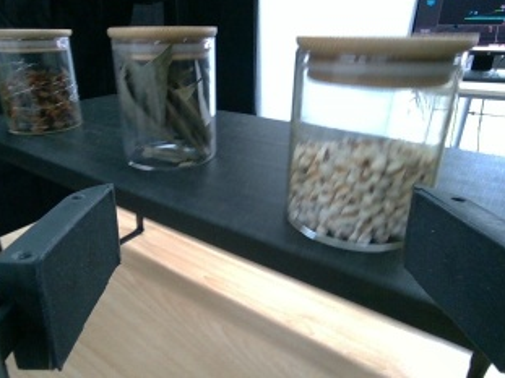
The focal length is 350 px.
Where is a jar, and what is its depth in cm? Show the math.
Pixel: (375, 91)
Endpoints: (372, 249), (386, 37)
Span in the image = √((386 - 372)² + (249 - 37)²) = 212 px
True span ≈ 7.9 cm
Distance = focal length × true span / span in the image = 350 × 7.9 / 212 = 13.0 cm
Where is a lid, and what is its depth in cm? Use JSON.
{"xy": [169, 33], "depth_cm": 19.6}
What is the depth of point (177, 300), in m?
0.425
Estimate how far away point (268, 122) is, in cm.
34.5
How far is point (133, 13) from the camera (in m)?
1.479
